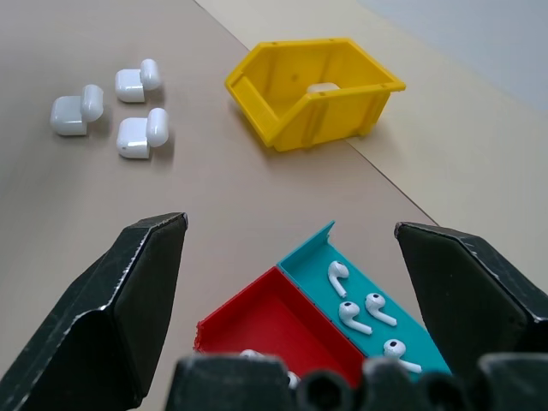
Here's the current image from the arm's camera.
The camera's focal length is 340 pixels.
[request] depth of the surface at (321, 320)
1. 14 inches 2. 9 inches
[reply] 2
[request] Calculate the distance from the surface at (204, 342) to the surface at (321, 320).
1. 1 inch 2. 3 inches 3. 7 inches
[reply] 2
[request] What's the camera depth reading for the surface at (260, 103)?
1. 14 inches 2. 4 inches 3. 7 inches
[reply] 1
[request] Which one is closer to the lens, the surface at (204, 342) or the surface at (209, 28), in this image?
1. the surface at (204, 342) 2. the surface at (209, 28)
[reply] 1
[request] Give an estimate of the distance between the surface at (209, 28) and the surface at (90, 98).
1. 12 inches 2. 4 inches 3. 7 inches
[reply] 1
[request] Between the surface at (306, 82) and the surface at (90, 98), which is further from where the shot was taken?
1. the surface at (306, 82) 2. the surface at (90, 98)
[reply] 1
